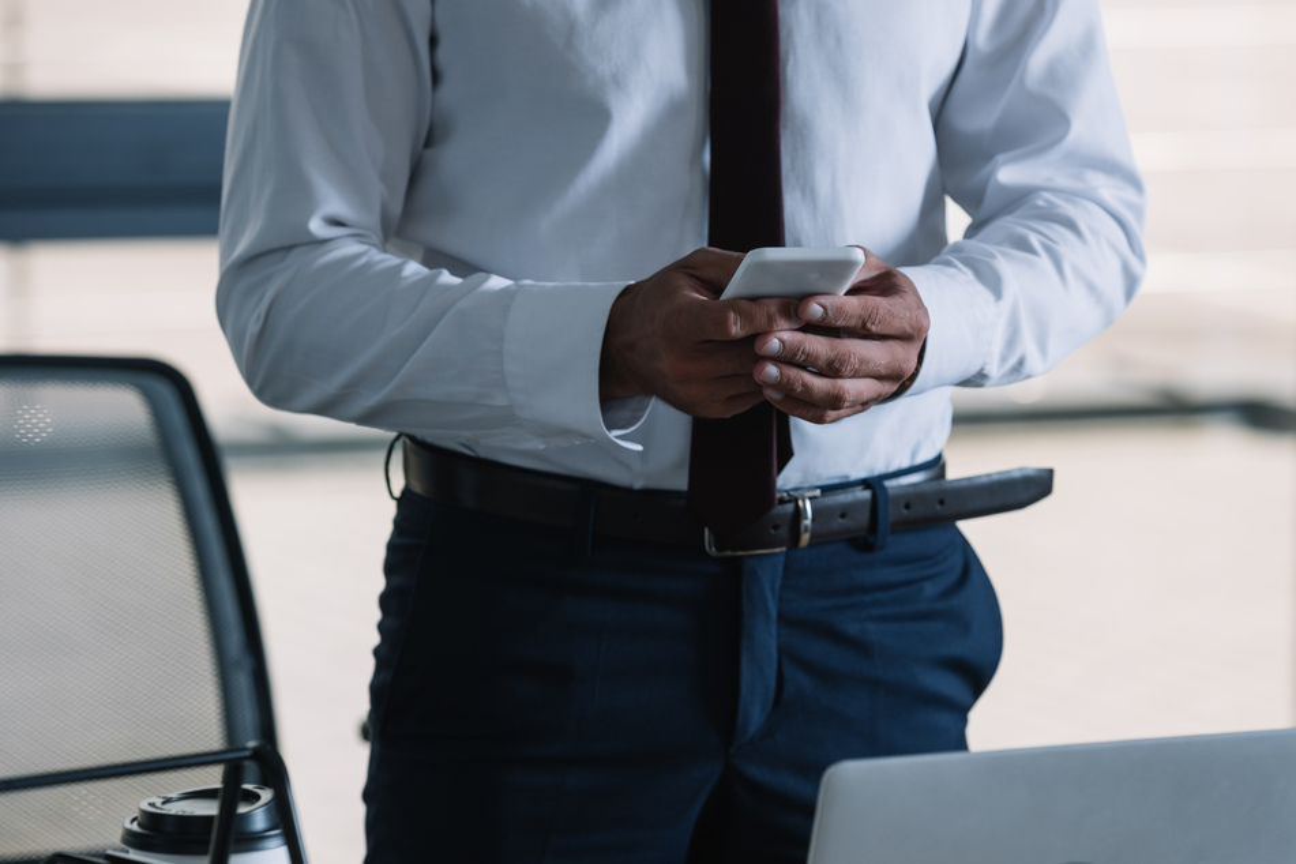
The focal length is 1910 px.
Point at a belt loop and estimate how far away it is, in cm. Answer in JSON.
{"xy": [583, 521], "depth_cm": 116.0}
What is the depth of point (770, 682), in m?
1.174
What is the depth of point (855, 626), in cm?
120.0
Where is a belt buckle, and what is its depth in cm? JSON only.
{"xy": [801, 525], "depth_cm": 116.5}
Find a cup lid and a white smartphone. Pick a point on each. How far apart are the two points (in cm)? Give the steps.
Cup lid: pixel (199, 821), depth ≈ 96.2 cm
White smartphone: pixel (795, 271), depth ≈ 96.7 cm
Difference across the image ≈ 40.8 cm
Depth difference = 96.7 - 96.2 = 0.5 cm
Distance = √(difference across the image² + depth difference²) = √(40.8² + 0.5²) = 40.8 cm
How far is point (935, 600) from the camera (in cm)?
123.6
